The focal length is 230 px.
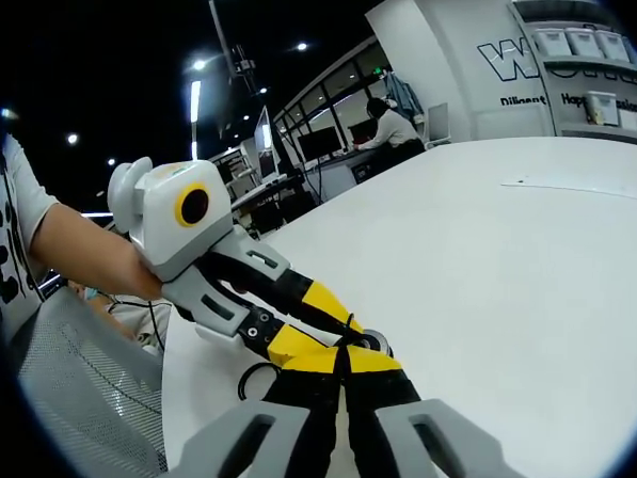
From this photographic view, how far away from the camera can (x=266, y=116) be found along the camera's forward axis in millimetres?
632

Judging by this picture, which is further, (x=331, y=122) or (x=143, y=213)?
(x=331, y=122)

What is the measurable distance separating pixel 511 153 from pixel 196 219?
70.7cm

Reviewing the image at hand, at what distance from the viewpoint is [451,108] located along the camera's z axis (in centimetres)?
167.6

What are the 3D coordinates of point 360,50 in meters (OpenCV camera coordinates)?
(0.564, -2.866, 2.510)

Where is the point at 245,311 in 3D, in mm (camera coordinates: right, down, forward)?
(-46, 45, 133)

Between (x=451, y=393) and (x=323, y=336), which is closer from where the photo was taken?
(x=451, y=393)

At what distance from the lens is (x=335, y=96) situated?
3517 mm

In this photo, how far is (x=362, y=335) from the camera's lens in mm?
141

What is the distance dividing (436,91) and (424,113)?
29.9 centimetres

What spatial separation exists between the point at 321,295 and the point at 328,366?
0.07 m

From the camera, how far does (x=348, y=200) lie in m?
0.57

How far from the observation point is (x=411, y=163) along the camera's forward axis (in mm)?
704

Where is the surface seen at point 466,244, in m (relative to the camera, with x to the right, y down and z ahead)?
(0.158, 0.006, 0.205)

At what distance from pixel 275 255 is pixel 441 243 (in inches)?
7.11

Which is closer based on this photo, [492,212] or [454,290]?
[454,290]

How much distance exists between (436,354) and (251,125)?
536.5 centimetres

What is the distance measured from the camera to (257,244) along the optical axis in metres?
0.18

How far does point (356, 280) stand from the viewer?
9.47 inches

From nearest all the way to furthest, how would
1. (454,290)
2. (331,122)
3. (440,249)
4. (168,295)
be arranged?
(168,295), (454,290), (440,249), (331,122)

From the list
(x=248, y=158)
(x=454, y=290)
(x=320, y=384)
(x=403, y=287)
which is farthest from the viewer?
(x=248, y=158)

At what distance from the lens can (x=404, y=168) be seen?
0.67m

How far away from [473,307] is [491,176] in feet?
1.14
